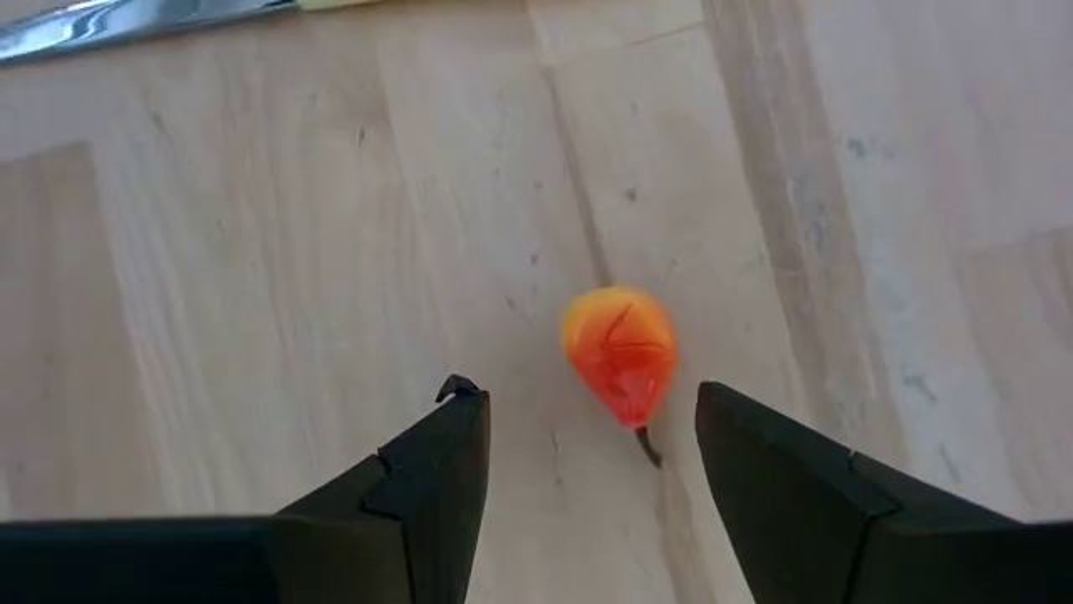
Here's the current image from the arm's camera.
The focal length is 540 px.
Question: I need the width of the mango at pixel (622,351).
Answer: 31 millimeters

